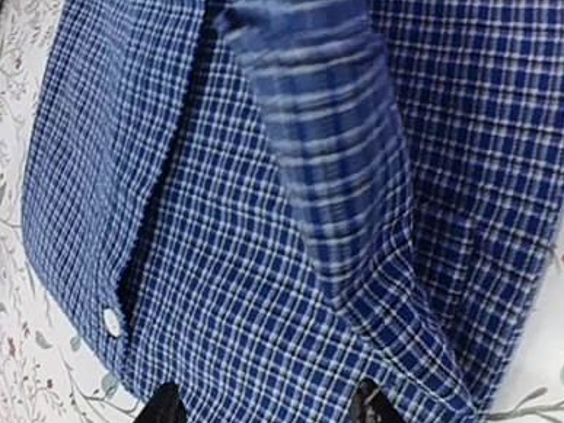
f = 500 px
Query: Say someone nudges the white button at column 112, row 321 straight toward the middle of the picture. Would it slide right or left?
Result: right
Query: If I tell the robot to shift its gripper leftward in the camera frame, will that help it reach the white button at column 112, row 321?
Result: yes
